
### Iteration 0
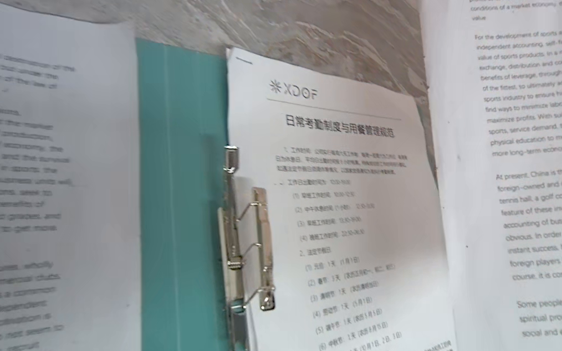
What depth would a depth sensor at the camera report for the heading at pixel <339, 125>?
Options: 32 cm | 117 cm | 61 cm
32 cm
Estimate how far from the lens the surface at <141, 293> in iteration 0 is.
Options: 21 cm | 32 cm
21 cm

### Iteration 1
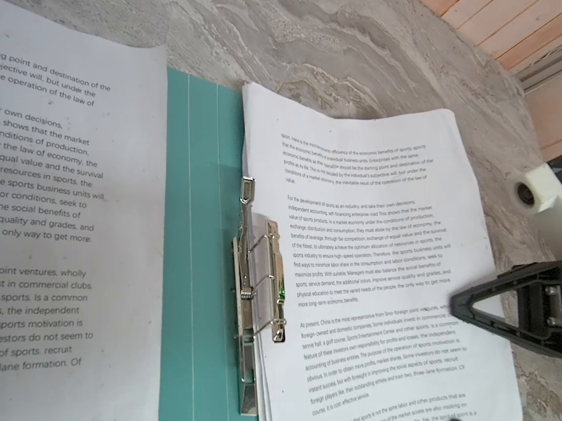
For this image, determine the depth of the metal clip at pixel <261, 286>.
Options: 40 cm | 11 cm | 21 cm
21 cm
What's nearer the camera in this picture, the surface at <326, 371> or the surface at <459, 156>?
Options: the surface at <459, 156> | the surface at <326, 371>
the surface at <326, 371>
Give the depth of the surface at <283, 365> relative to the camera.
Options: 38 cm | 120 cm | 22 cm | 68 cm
22 cm
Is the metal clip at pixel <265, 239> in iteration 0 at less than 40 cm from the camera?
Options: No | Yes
Yes

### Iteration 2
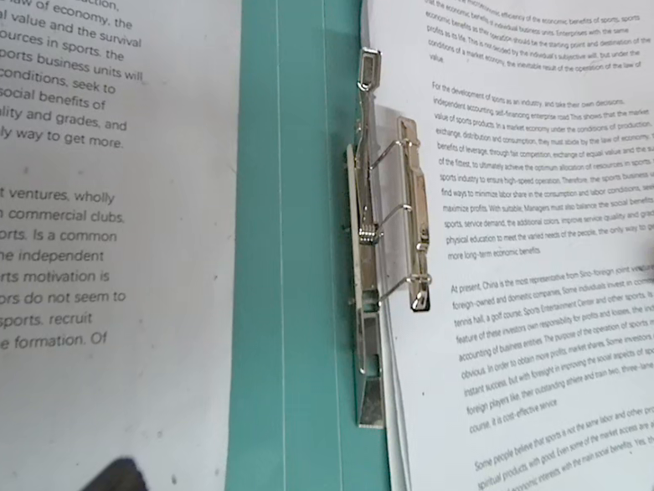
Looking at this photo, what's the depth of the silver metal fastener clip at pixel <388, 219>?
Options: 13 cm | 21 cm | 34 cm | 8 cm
21 cm
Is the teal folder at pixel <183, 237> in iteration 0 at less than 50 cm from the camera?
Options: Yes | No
Yes

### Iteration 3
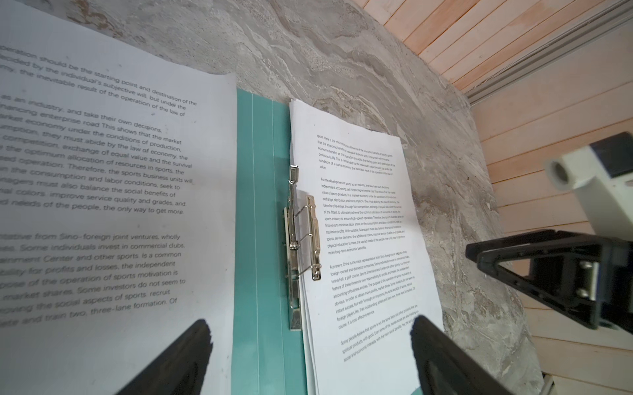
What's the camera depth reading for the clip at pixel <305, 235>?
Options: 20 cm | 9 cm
20 cm
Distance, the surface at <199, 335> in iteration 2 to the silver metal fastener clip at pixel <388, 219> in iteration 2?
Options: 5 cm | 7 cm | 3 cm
7 cm
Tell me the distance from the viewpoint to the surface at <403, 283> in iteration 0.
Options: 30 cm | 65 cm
30 cm
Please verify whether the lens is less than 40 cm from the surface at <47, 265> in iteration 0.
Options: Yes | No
Yes
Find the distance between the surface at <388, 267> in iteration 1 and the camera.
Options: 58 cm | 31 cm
31 cm
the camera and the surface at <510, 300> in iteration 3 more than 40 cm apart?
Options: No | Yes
Yes
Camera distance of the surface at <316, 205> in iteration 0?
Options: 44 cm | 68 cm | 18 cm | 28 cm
28 cm
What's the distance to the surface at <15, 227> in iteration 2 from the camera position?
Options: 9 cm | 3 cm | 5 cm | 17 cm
17 cm
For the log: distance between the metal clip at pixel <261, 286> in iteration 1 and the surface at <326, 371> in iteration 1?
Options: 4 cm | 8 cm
8 cm
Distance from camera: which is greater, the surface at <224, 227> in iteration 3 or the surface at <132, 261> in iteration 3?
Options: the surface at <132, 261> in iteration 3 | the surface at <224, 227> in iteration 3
the surface at <224, 227> in iteration 3
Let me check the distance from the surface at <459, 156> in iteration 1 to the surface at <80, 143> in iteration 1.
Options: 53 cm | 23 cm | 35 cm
35 cm
